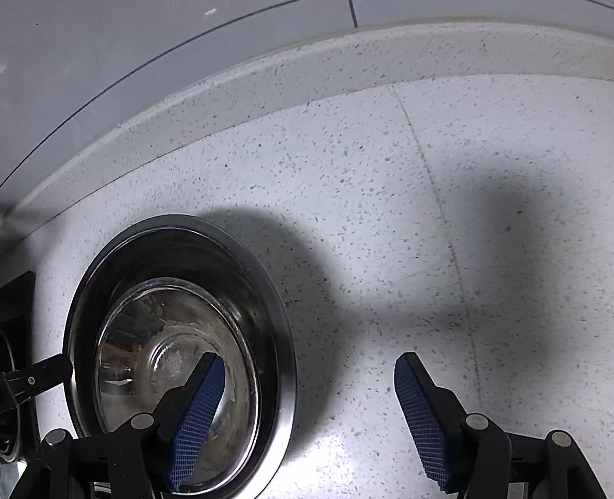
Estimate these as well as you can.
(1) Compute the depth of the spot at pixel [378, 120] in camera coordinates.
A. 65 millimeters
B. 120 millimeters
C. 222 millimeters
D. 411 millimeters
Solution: C.
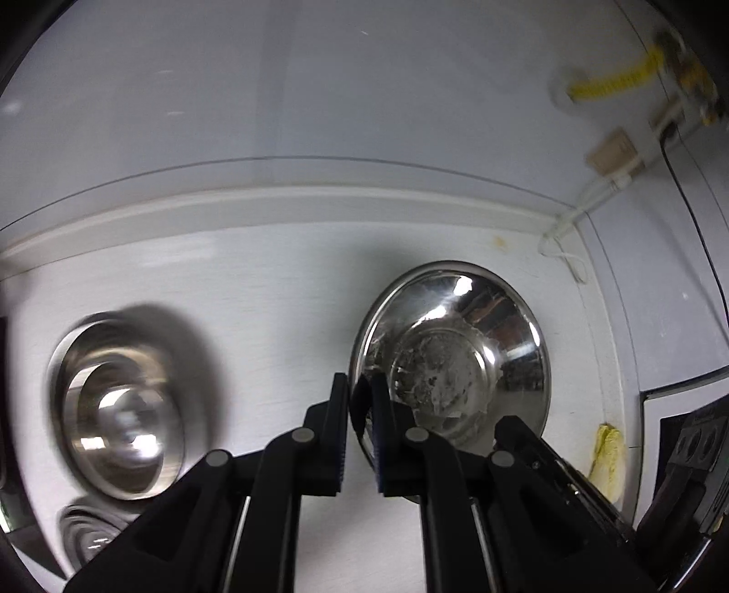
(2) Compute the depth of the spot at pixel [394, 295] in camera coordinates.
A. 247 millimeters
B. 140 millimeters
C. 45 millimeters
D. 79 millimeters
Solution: B.
